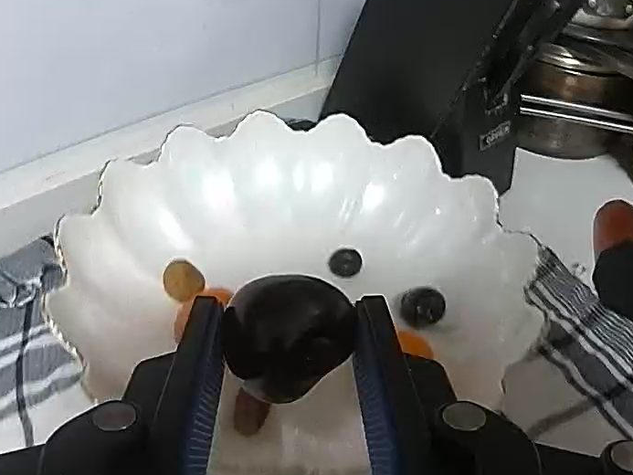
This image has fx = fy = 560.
Query: Does a 1.1cm opening suffice to grasp the dark plum-like fruit at (286,329) across its width? Return a boolean.
Result: false
Query: Tell me how far into the scene the white shell-shaped dish sits, measured from the camera. [centimeters] Round it.
Result: 42cm
Query: What's the depth of the dark plum-like fruit at (286,329) in this frame? [centimeters] Round it.
Result: 11cm
